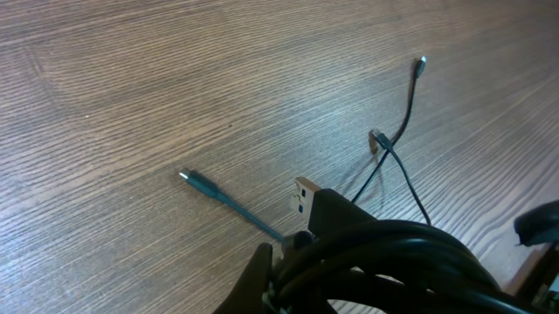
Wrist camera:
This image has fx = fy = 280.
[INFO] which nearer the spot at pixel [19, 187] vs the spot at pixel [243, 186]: the spot at pixel [19, 187]
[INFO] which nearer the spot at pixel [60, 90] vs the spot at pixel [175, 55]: the spot at pixel [60, 90]
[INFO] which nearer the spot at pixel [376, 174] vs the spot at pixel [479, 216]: the spot at pixel [376, 174]
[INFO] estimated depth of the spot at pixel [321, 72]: 0.270 m
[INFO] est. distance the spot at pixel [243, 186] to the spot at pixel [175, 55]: 0.112 m
